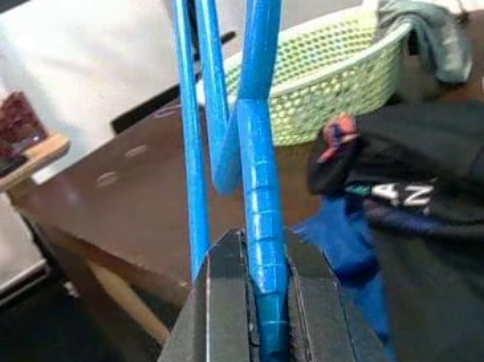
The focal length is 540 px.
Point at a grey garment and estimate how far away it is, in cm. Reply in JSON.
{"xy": [442, 41], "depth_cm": 61.5}
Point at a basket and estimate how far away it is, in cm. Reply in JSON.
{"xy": [333, 73], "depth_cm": 55.5}
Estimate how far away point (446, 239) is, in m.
0.287
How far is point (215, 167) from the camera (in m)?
0.126
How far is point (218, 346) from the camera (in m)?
0.072
